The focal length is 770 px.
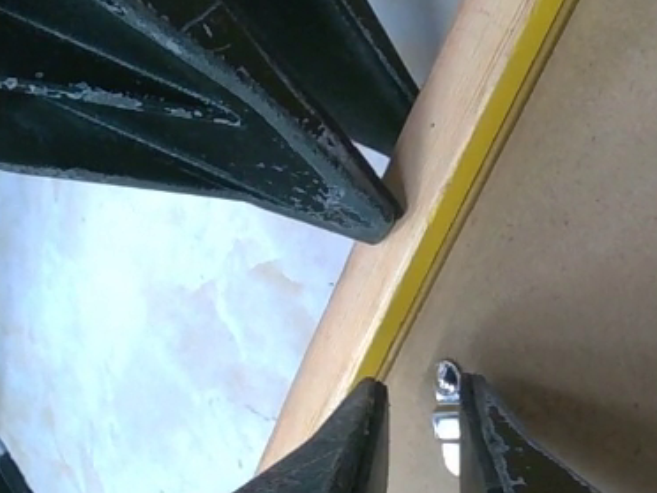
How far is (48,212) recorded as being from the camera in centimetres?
30.8

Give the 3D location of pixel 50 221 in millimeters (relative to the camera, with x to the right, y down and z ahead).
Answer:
(-104, -9, 308)

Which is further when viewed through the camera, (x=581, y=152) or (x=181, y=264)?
(x=181, y=264)

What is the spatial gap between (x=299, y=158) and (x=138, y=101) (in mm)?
27

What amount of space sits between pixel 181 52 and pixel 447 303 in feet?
0.232

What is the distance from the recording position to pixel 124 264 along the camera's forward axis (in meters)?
0.269

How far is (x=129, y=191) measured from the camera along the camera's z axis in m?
0.262

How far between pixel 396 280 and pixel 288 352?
6.6 centimetres

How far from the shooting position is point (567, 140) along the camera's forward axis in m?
0.129

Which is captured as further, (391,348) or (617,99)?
(391,348)

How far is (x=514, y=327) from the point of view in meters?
0.140

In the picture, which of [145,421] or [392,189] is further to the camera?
[145,421]

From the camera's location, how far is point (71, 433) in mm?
314

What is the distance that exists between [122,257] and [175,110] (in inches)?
5.93

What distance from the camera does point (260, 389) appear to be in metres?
0.219

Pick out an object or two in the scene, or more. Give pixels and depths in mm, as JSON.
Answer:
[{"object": "metal clip", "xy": [445, 382], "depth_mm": 153}]

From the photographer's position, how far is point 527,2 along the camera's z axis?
0.407 feet

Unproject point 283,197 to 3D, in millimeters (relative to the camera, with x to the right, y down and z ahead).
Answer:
(-8, -9, 143)
